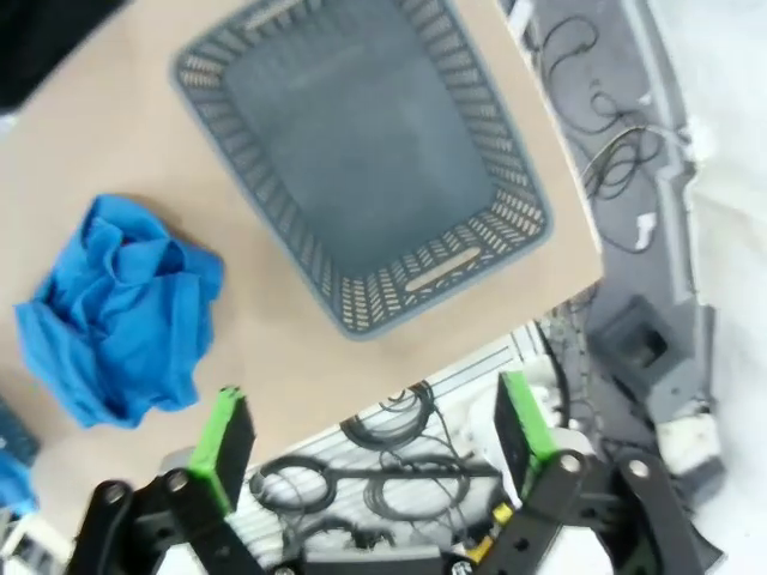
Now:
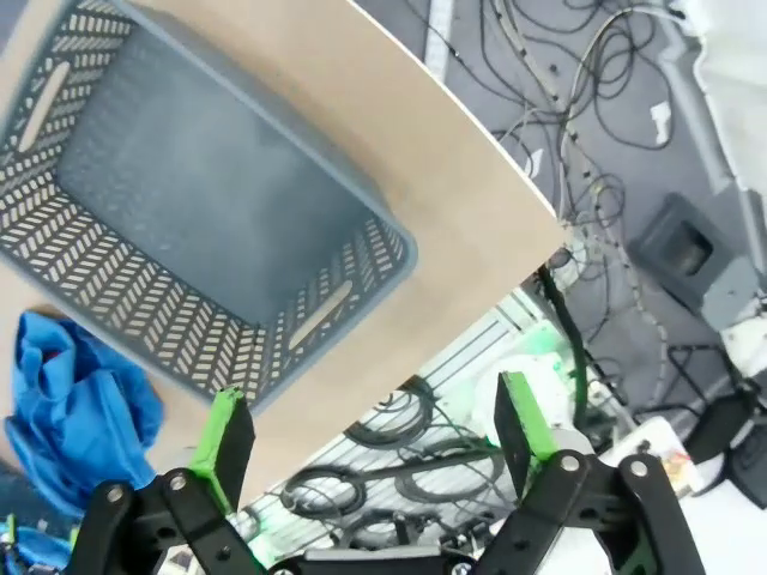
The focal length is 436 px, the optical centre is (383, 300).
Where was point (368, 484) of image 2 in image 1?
[341, 485]
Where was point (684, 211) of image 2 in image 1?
[647, 313]
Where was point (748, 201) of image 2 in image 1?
[703, 316]
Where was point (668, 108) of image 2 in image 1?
[652, 219]
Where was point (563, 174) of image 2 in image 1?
hidden
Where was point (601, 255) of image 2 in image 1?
[562, 337]
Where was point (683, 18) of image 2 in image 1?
[688, 144]
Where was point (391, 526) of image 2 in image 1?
[347, 535]
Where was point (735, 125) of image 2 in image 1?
[709, 245]
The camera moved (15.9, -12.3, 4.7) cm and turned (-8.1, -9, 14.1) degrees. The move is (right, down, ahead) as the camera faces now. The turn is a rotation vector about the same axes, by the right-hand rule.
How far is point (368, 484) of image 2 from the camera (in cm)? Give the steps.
In image 1: (341, 485)
Lens distortion: too large to triangulate
Estimated depth ≈ 86.3 cm
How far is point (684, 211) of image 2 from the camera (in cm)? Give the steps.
In image 1: (647, 313)
Lens distortion: too large to triangulate
Estimated depth ≈ 135.6 cm
